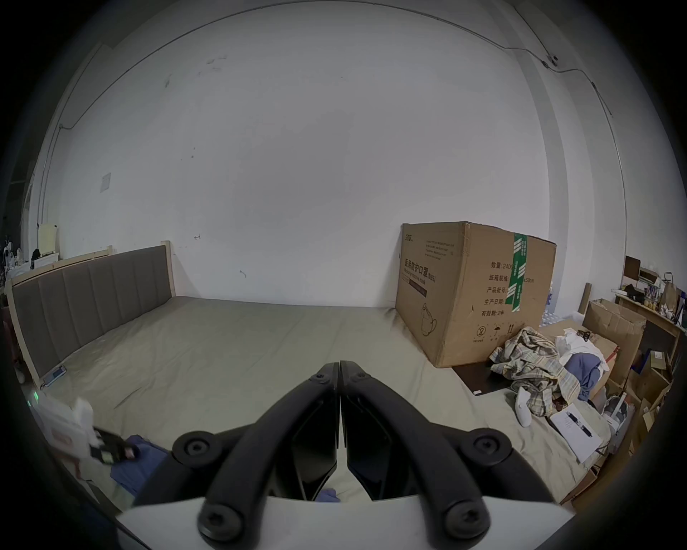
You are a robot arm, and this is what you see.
In this image, the depth of the spot at <220, 372> is roughly 20.6 inches.
In this image, the depth of the spot at <418, 358> is roughly 26.7 inches.
In this image, the depth of the spot at <186, 399> is roughly 14.8 inches.
In this image, the depth of the spot at <222, 298> is roughly 45.9 inches.
In this image, the depth of the spot at <248, 195> is roughly 41.0 inches.
In this image, the depth of the spot at <274, 106> is roughly 36.0 inches.
Relative to the camera, the spot at <305, 294> sits at a depth of 46.6 inches.
Going straight from the spot at <222, 298> to the spot at <418, 358> covers 46.5 inches.
